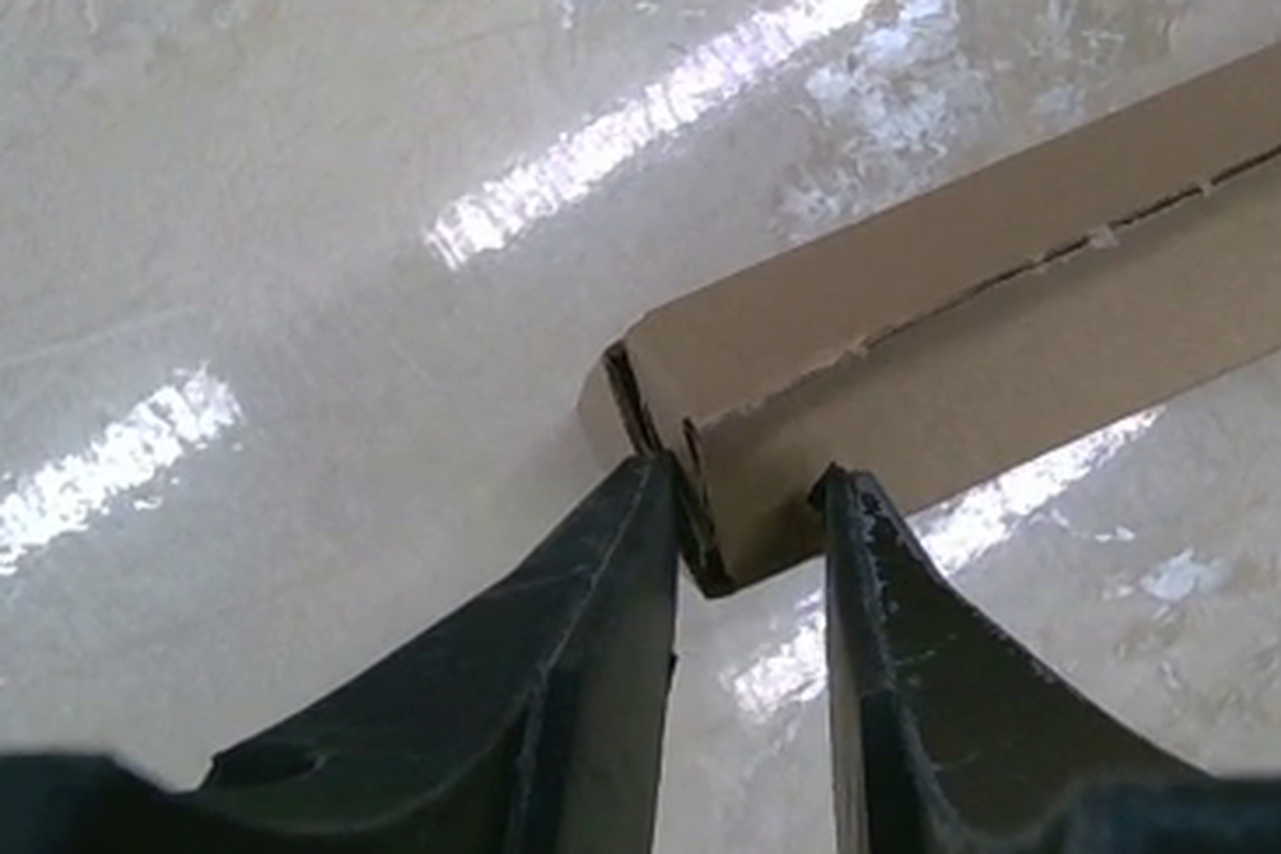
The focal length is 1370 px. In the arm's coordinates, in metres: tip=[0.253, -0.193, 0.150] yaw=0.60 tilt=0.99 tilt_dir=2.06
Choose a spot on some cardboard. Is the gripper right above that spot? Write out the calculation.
Cardboard: pixel (1139, 253)
Going straight down, the gripper lands at: (739, 486)
Error right in the image ≈ 0.048 m
Error up in the image ≈ 0.028 m
Image right, in the arm's axes = (cos(yaw), sin(yaw)) = (cos(0.60), sin(0.60)) = (0.825, 0.565)
Image up, in the arm's axes = (-sin(yaw), cos(yaw)) = (-0.565, 0.825)
Move = error right · image right + error up · image up = 0.048 · (0.825, 0.565) + 0.028 · (-0.565, 0.825) = (0.024, 0.050) m
New position = tip + move = (0.253, -0.193) + (0.024, 0.050) = (0.277, -0.143) m
Length of the move = √(0.024² + 0.050²) = 0.055 m
Lined up (within 0.02 m)? 0.055 ≥ 0.02, so no
